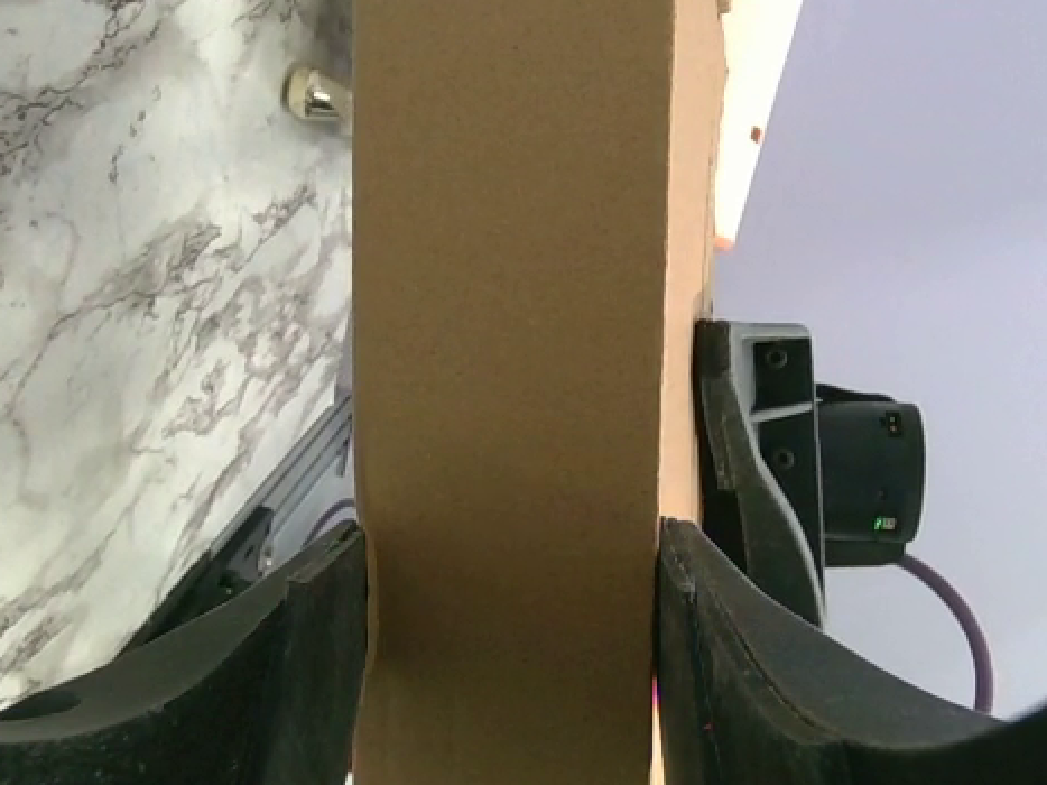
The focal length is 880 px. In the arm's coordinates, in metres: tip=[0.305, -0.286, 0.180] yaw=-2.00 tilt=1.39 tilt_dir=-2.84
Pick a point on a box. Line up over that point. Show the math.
Box: at (541, 37)
Where the gripper would land: left of the picture
Offset right in the picture ≈ 0.074 m
Offset up in the picture ≈ 0.018 m
Picture right, in the arm's axes = (cos(yaw), sin(yaw)) = (cos(-2.00), sin(-2.00)) = (-0.416, -0.909)
Picture up, in the arm's axes = (-sin(yaw), cos(yaw)) = (0.909, -0.416)
Move = offset right × picture right + offset up × picture up = 0.074 × (-0.416, -0.909) + 0.018 × (0.909, -0.416) = (-0.014, -0.075) m
Goal = tip + move = (0.305, -0.286) + (-0.014, -0.075) = (0.291, -0.361) m
Length of the move = √((-0.014)² + (-0.075)²) = 0.076 m
Already lined up (within 0.02 m)? 0.076 ≥ 0.02, so no
